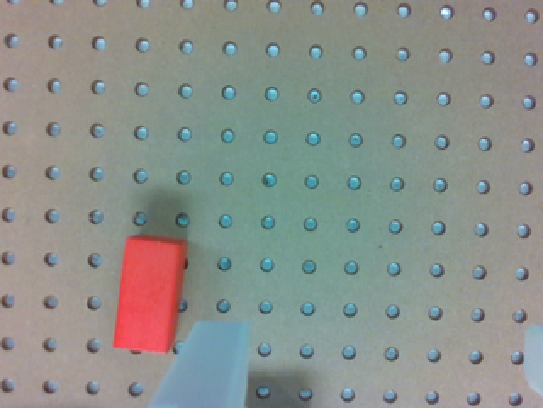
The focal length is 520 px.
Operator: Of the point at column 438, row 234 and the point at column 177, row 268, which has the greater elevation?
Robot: The point at column 177, row 268.
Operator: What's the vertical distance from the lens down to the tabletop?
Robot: About 12.0 inches.
